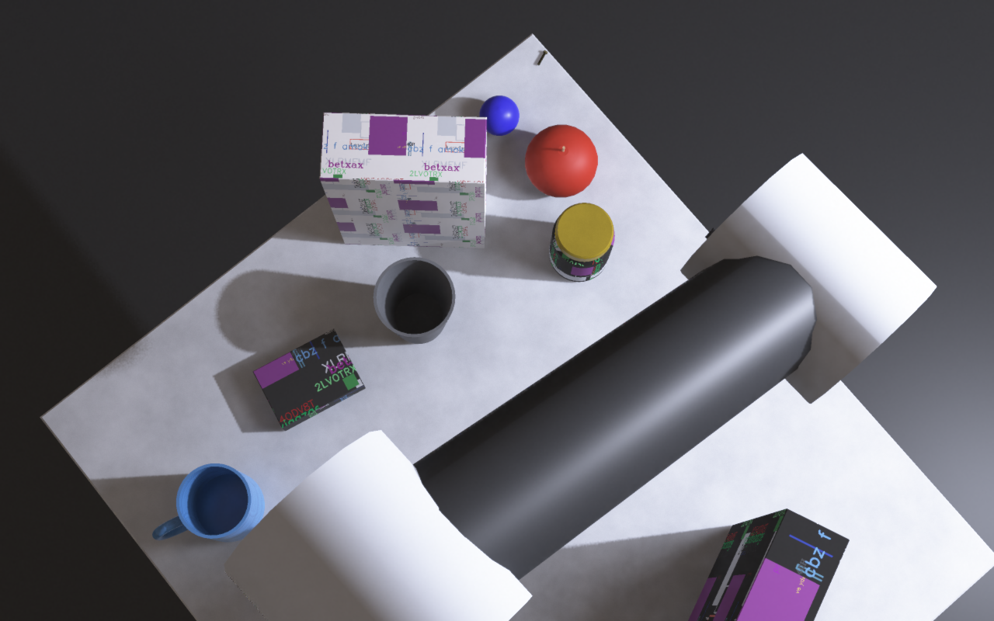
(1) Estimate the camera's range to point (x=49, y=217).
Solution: ~2.25 m
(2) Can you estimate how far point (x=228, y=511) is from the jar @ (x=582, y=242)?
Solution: ~0.45 m
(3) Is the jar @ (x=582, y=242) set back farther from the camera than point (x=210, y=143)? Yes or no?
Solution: No
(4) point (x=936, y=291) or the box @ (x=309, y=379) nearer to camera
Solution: The box @ (x=309, y=379)
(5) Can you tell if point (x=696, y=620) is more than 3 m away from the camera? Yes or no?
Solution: No
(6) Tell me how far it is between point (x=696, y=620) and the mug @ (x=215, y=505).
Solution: ~0.49 m
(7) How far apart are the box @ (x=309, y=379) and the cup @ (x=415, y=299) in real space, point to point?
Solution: ~0.14 m
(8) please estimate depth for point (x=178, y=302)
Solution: ~2.23 m
